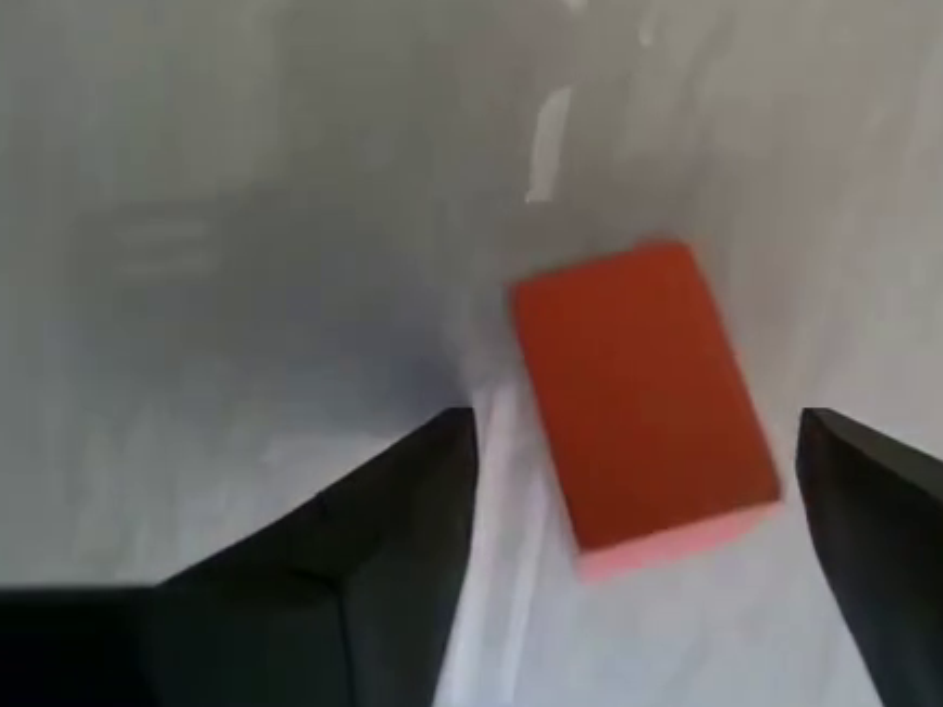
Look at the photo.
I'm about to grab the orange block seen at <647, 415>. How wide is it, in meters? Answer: That'd be about 0.030 meters.
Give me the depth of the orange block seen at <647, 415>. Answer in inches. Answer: It's 4.1 inches away.
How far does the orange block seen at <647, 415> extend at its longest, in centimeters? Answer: close to 4.6 centimeters
